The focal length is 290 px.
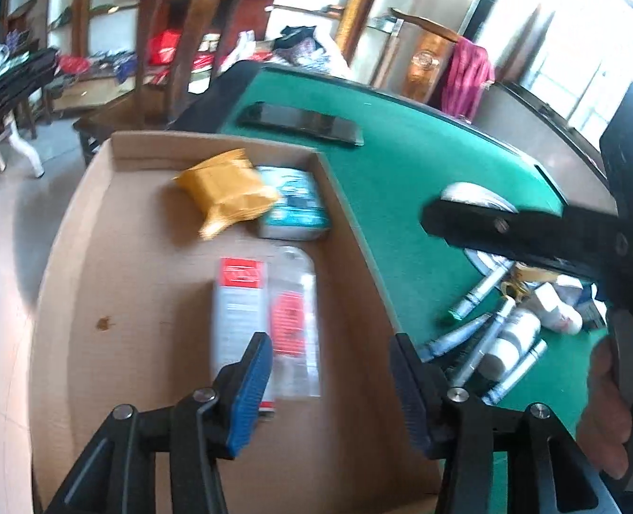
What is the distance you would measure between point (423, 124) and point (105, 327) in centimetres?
59.8

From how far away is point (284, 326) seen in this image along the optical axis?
0.158 meters

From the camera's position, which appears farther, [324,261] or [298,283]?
[324,261]

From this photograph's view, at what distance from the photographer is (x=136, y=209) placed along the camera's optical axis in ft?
0.639

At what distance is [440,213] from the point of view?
9.8 cm

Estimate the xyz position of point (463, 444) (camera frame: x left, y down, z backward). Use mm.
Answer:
(-34, 44, -51)

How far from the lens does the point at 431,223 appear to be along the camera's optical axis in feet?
0.336

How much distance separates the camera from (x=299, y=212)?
222 millimetres

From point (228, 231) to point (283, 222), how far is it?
1.61 inches

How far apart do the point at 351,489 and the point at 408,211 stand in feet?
0.879

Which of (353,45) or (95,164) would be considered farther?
(353,45)

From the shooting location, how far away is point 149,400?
0.405 feet

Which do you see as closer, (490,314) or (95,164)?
(95,164)

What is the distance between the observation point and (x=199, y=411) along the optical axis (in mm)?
66

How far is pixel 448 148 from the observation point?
1.533 ft

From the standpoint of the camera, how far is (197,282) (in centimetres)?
17.6

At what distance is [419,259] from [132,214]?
251 millimetres

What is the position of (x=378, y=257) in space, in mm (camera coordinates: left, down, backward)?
(-54, 0, -250)

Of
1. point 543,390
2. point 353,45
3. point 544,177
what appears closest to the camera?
point 543,390

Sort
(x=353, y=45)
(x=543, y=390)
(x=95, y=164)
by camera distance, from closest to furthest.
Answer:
(x=95, y=164)
(x=543, y=390)
(x=353, y=45)

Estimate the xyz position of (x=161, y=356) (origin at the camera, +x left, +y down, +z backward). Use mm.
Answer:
(88, 55, -140)

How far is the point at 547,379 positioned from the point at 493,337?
111 millimetres

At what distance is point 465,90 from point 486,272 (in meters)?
1.140
